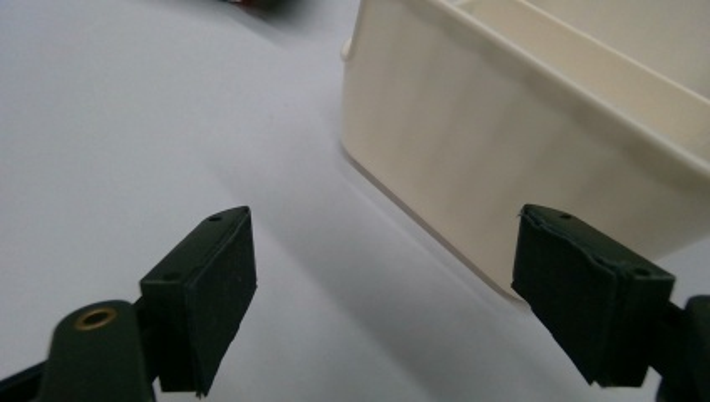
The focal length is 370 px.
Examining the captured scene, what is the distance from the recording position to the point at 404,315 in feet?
0.48

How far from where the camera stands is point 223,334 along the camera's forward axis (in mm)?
74

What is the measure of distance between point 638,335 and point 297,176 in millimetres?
144

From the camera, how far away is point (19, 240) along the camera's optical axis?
138 millimetres

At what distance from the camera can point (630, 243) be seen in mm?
96

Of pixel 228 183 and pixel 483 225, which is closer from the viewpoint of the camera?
pixel 483 225

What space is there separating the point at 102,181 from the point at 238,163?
5.8 cm

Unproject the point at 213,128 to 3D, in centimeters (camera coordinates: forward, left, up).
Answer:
(19.0, 7.4, 3.8)

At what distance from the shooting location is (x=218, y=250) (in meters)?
0.07

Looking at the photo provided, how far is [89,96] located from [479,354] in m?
0.22

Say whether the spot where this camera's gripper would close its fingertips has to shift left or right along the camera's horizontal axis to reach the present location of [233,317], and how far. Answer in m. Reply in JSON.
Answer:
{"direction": "left", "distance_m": 0.035}

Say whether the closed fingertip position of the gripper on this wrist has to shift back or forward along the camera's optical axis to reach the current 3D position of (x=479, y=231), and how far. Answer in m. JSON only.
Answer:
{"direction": "forward", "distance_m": 0.029}

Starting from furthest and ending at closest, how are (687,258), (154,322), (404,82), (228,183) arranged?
(687,258) > (228,183) > (404,82) > (154,322)

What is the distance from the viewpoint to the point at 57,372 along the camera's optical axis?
0.161 feet

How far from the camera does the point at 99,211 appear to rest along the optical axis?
0.15 m

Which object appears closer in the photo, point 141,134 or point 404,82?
point 404,82

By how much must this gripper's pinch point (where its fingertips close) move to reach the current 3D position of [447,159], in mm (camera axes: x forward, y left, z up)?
(19, -25, 21)

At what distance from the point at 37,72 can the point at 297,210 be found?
16.2cm

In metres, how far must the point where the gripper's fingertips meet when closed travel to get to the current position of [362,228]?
0.06

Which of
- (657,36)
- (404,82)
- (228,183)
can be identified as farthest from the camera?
(657,36)

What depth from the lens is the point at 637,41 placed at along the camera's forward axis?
9.79 inches

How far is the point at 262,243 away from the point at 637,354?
12.7cm

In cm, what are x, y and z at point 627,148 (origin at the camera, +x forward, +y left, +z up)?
(8.8, -6.7, 1.3)

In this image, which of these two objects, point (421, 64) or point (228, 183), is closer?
point (421, 64)

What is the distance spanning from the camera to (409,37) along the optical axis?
0.11m

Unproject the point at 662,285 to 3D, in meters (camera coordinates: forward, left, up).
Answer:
(0.063, -0.054, -0.015)

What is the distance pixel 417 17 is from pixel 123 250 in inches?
5.39
